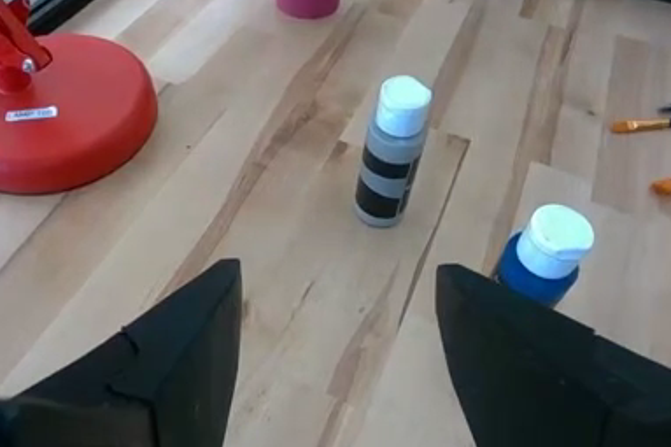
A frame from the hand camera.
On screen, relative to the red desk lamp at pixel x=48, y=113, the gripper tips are lower.
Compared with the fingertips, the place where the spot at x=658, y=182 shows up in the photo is higher.
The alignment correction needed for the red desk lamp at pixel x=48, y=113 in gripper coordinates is 17.4 cm left and 2.9 cm down.
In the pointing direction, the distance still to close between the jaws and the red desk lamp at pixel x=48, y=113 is 28.0 cm.
